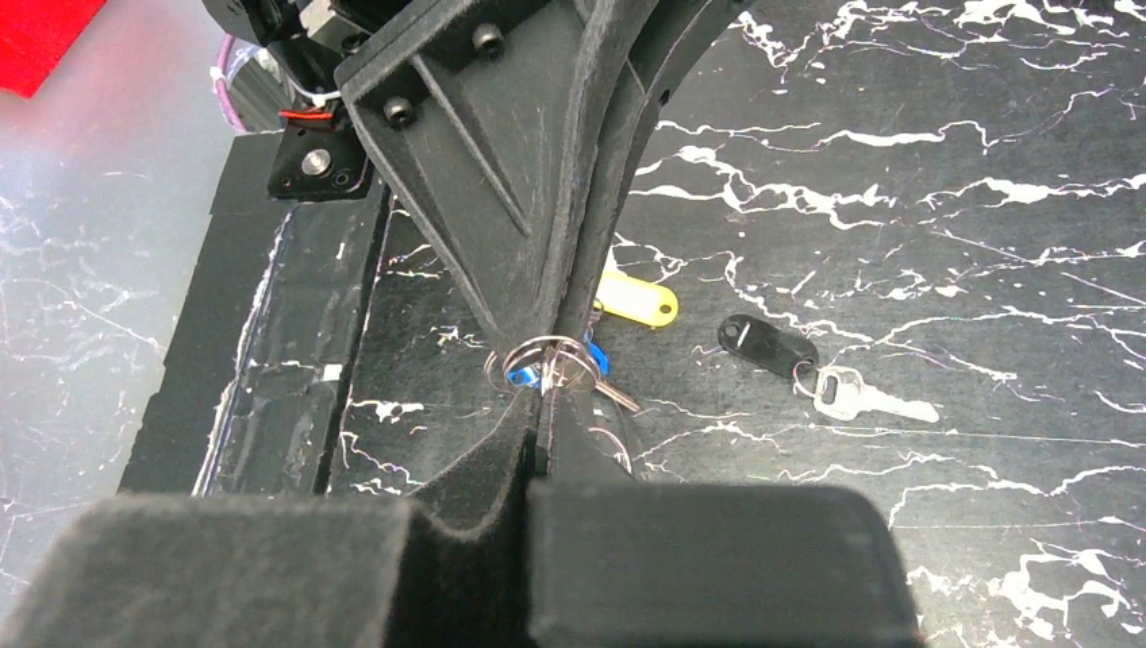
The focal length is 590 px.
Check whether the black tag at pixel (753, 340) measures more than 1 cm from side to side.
Yep
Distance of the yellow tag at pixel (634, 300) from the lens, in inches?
Around 12.0 in.
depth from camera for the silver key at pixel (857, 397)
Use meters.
0.269 m, roughly.
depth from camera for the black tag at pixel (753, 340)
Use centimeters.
Around 28.7 cm.
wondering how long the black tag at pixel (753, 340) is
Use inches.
Roughly 1.8 in.
